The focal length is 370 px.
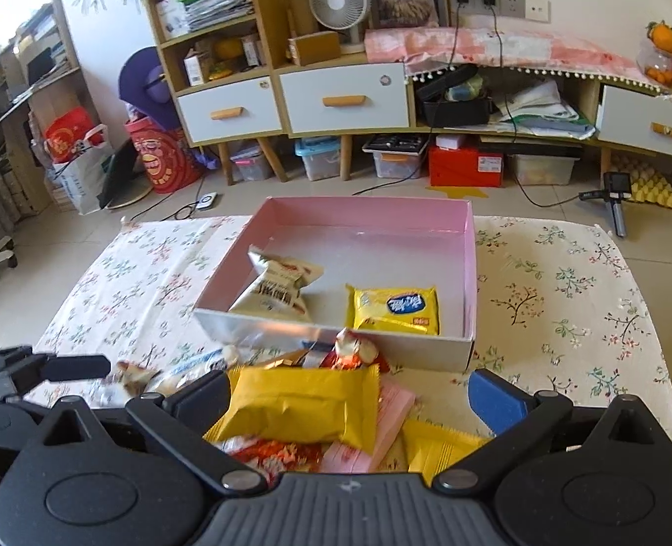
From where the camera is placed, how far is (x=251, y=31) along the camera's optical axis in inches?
41.13

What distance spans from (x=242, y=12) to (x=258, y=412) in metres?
1.046

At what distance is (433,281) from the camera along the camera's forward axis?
1.198 feet

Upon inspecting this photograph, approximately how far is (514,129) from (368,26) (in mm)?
569

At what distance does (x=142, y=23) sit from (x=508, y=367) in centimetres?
169.4

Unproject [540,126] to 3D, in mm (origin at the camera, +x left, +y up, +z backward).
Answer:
(-554, 408, -838)

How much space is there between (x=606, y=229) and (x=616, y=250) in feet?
2.091

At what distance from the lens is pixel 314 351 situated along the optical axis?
29.9cm

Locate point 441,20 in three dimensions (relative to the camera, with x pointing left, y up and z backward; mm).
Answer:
(-325, 805, -931)

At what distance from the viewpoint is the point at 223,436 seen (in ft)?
0.706

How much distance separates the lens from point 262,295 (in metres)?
0.330

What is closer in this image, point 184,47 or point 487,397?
point 487,397

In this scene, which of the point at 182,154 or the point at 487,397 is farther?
the point at 182,154

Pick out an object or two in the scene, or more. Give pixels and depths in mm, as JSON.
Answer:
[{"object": "red candy", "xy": [355, 351], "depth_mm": 270}, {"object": "pink box", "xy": [471, 272], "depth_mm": 320}, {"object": "white snack pouch", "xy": [278, 287], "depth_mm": 329}, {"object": "flat yellow biscuit pack", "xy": [394, 309], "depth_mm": 311}, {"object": "big yellow bag", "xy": [303, 406], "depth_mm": 217}]

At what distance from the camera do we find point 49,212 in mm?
1701

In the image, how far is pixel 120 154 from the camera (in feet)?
4.173

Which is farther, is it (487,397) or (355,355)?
(355,355)

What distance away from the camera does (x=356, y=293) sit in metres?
0.334
